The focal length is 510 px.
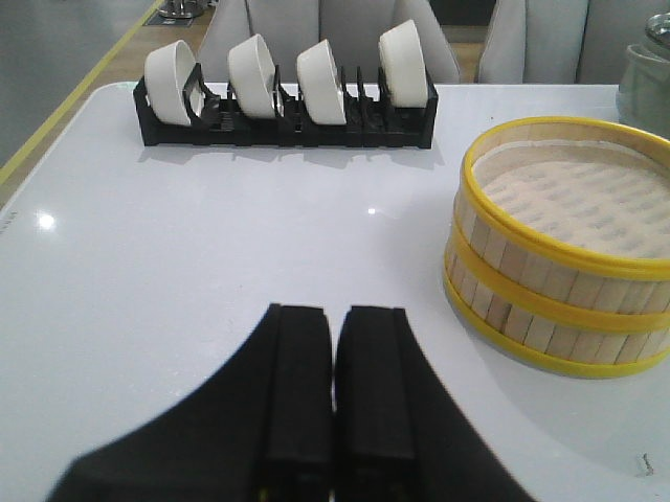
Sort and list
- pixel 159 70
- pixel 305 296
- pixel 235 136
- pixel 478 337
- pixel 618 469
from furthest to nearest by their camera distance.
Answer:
pixel 235 136, pixel 159 70, pixel 305 296, pixel 478 337, pixel 618 469

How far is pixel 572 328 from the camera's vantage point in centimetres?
40.0

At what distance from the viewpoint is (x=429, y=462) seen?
2.81 inches

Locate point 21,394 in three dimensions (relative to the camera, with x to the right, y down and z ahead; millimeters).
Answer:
(-247, 132, 407)

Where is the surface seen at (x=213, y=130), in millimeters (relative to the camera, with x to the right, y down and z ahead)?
(-170, -135, 712)

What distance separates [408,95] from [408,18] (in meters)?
0.338

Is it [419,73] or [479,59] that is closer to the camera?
[419,73]

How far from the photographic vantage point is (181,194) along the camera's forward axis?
629mm

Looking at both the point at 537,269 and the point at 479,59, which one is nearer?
the point at 537,269

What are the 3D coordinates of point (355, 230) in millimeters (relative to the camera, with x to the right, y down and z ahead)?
(22, 3, 581)

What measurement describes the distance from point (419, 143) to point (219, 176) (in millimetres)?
281

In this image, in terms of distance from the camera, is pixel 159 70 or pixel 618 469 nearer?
pixel 618 469

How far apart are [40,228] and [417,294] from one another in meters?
0.415

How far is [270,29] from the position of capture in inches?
38.41

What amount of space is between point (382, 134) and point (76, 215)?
39.9 cm

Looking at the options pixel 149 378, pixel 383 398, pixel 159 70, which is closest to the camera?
pixel 383 398

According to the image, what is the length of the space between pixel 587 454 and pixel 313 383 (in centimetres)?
37.5

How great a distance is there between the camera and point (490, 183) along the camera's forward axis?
48.8 cm

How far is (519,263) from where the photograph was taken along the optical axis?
1.291 ft

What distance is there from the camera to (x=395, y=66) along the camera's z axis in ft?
2.214

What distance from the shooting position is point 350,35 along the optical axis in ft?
3.270

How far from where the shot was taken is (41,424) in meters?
0.388

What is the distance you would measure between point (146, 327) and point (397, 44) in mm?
465
